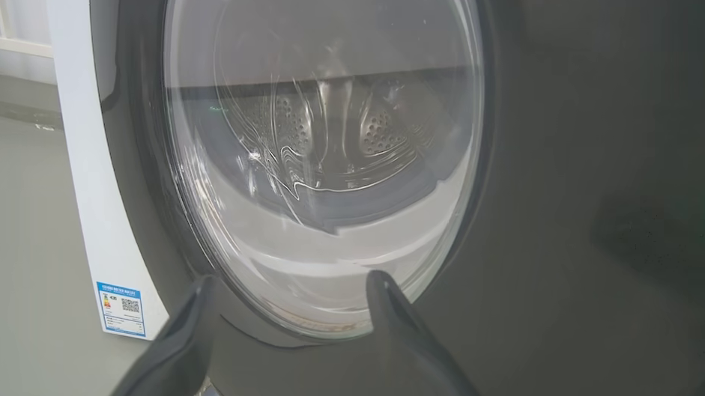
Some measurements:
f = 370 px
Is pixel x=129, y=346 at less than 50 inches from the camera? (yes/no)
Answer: yes
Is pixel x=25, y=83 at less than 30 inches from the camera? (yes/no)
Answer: no
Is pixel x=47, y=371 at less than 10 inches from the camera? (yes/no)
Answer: no
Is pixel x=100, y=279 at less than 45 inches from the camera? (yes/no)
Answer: yes
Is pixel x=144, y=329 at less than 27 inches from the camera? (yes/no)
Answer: yes
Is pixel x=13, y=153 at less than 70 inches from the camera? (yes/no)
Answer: yes
